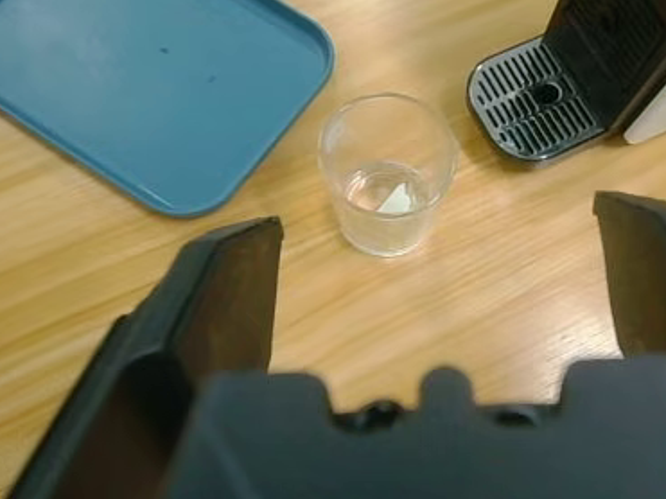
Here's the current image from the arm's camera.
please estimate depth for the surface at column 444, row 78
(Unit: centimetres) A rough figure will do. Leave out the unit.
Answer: 38
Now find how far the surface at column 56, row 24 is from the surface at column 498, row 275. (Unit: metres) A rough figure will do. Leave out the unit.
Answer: 0.35
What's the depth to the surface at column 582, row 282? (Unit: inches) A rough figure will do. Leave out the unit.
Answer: 13
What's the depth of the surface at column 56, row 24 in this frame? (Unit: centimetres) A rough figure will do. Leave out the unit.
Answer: 41
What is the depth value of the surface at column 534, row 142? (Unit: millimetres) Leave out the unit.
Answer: 341
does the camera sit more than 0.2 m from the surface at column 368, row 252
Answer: yes
